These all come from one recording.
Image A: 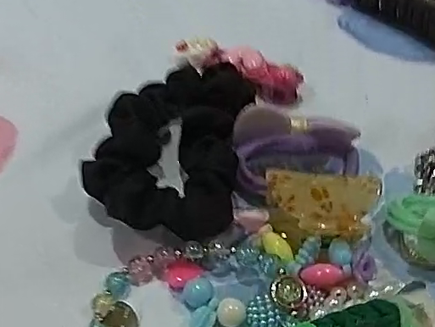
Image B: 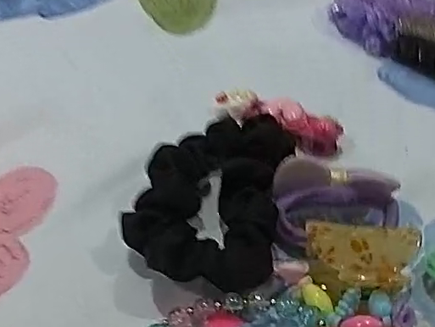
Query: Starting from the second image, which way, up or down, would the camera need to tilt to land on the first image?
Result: Down
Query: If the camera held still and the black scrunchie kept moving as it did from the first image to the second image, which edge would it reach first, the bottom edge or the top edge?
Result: The bottom edge
